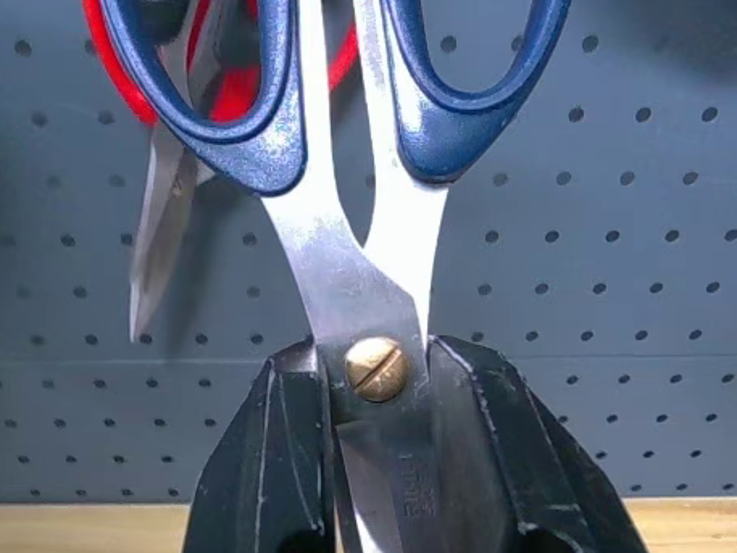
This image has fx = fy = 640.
<question>Is the surface at (434, 129) less than 7.3cm away from where the picture was taken?</question>
<answer>no</answer>
<question>Please report the distance between the lens and the surface at (618, 152). No need to be exact. Use a full sentence.</question>
<answer>The surface at (618, 152) is at a depth of 27cm.</answer>
<question>Is the surface at (324, 534) nearer the camera than the pivot screw near (374, 371) is?</question>
<answer>yes</answer>
<question>Estimate how far from the lens the surface at (312, 384) is. No need to be exact. Use a full sentence.</question>
<answer>In this image, the depth of the surface at (312, 384) is roughly 8cm.</answer>
